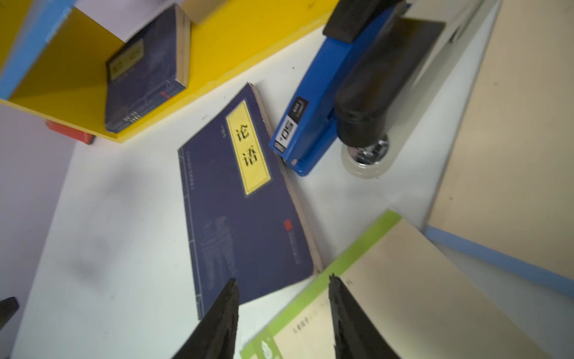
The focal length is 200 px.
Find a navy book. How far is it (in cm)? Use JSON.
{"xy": [252, 243], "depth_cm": 17.1}
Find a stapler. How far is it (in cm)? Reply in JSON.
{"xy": [387, 56], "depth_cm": 9.9}
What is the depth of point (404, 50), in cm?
9.6
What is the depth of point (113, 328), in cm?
25.8
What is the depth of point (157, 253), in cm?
24.5
